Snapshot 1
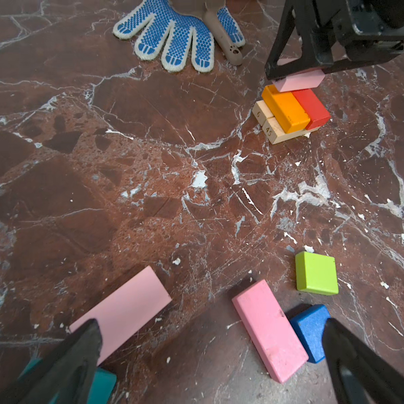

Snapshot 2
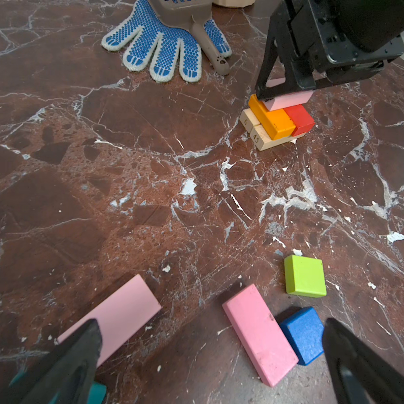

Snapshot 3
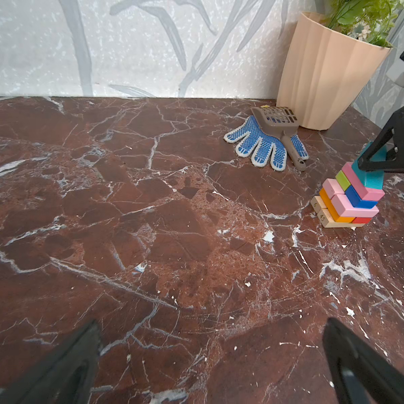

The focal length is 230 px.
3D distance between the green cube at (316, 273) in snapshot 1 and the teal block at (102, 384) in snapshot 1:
17.6 centimeters.
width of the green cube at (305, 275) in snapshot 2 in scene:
3.5 centimeters.
